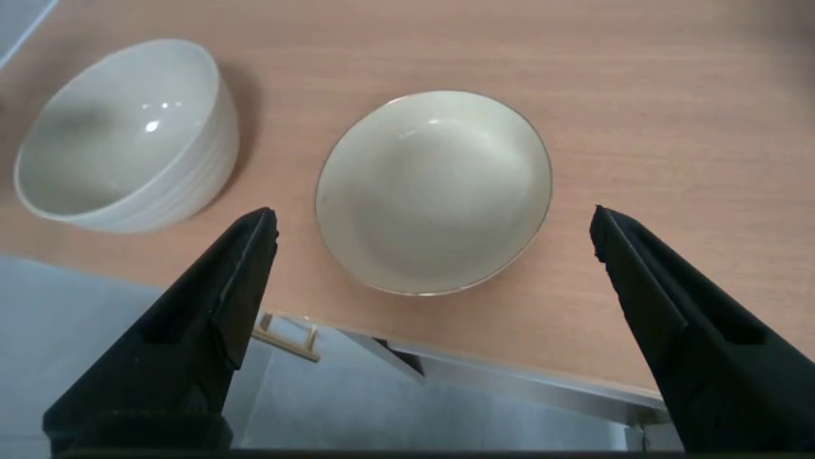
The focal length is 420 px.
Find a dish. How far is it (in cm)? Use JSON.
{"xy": [433, 191], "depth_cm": 27.4}
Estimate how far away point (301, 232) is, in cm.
28.0
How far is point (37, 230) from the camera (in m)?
0.337
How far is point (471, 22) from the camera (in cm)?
35.4
